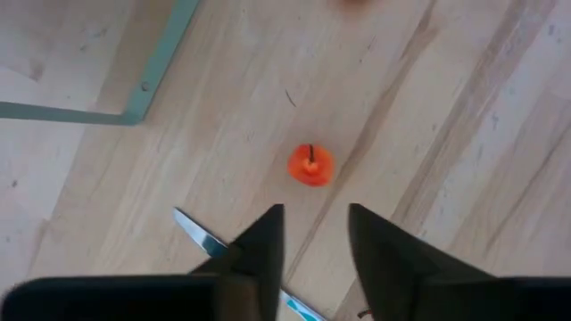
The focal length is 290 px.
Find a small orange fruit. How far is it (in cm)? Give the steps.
Pixel: (311, 167)
Edges: (288, 160), (334, 169)
Apparent span = sqrt((334 - 288)^2 + (169 - 160)^2) = 47 px
True span: about 3.2 cm
Depth = focal length * true span / apparent span = 290 * 3.2 / 47 = 19.7 cm
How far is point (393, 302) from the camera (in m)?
0.070
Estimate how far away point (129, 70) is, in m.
0.216
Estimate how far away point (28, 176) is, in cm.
23.4
